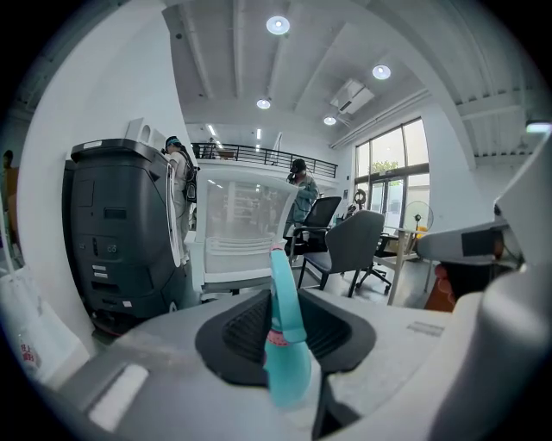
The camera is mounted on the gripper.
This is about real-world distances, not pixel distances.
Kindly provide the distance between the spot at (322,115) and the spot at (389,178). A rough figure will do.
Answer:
3.8 metres
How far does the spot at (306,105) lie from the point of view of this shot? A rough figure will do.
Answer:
4.1 metres
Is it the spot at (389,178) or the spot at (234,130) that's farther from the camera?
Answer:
The spot at (234,130)
